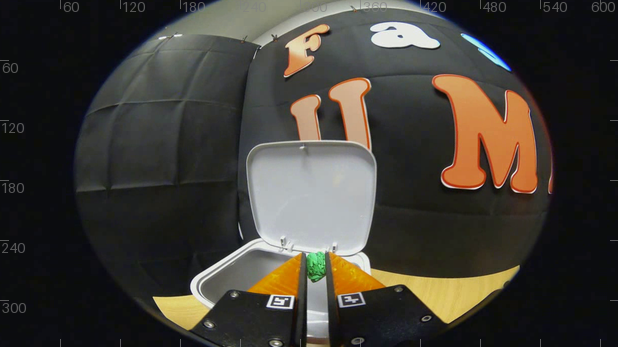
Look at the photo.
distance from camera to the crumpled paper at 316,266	118 mm
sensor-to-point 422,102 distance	262 mm
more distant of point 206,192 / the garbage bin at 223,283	point 206,192
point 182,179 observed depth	476 mm
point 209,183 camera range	580 mm
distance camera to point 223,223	630 mm
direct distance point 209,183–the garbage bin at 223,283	543 mm
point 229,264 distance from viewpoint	168 mm
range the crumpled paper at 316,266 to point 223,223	669 mm
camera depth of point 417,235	311 mm
